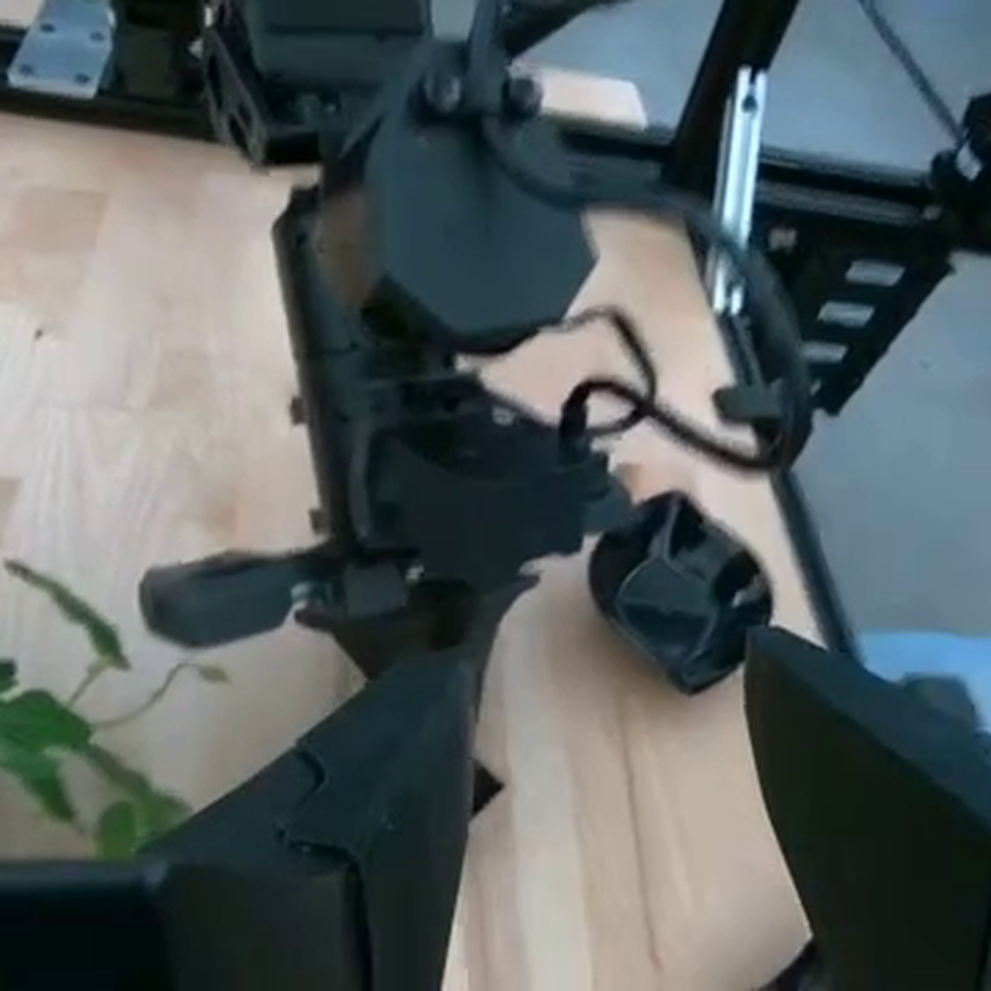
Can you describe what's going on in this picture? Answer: Two dark gripper jaws reach toward a black mechanical device with cables and a small shiny black object on a light wooden surface, with green leaves off to the left.
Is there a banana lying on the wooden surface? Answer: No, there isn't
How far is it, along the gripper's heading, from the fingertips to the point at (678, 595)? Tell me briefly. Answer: Close to 26.1 centimeters.
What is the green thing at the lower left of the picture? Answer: A leafy plant
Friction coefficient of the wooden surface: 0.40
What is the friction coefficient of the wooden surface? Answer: The wooden surface has a friction coefficient of 0.40.
